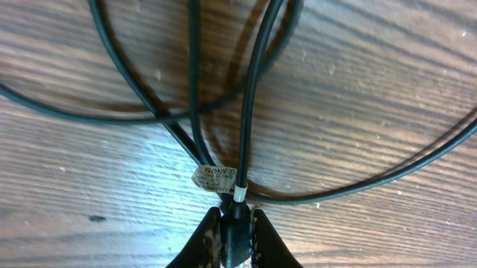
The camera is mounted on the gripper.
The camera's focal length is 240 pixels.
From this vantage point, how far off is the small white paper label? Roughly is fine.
The small white paper label sits about 4 inches away.
